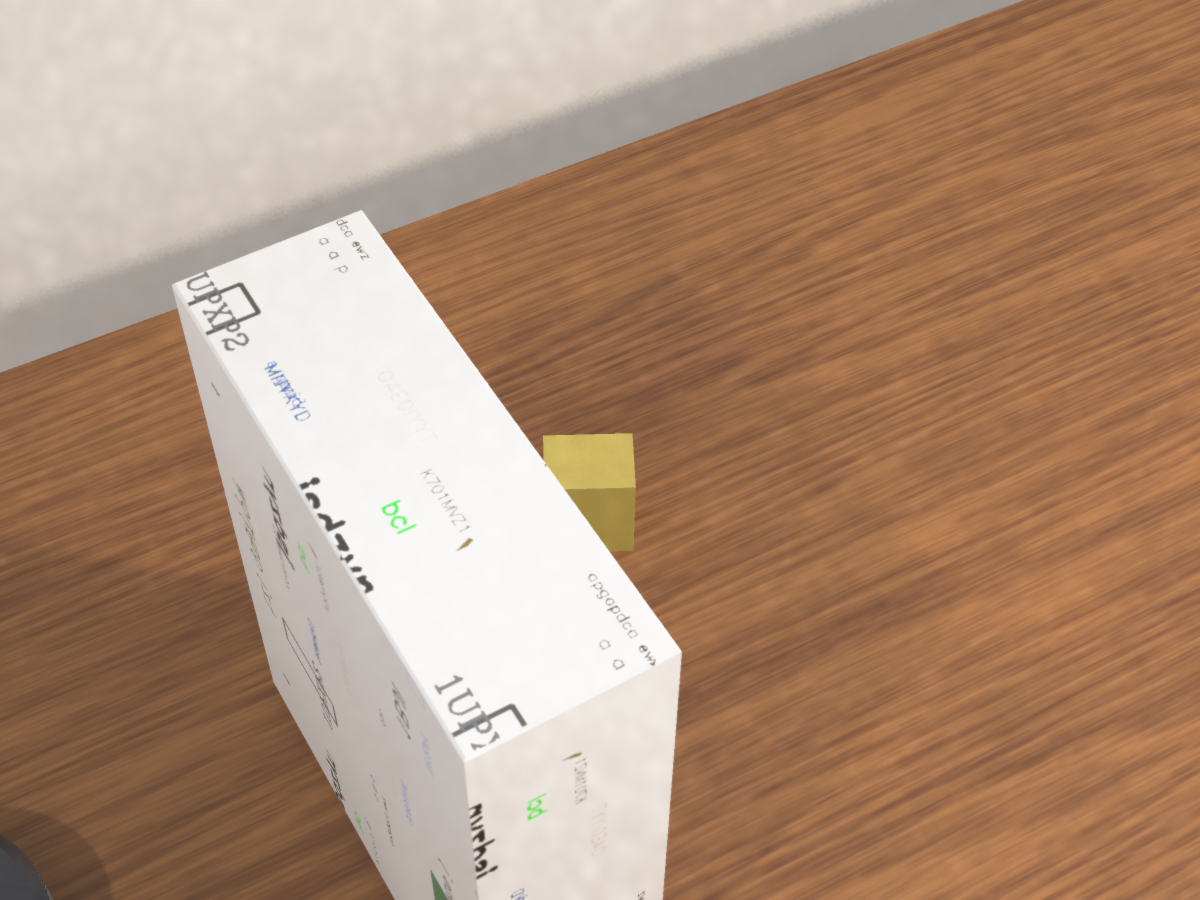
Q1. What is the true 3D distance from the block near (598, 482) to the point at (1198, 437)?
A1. 24.2 centimeters.

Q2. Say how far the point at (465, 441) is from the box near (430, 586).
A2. 4.3 centimeters.

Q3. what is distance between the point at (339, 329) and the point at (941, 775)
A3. 27.4 centimeters.

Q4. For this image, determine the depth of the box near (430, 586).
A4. 42.1 centimeters.

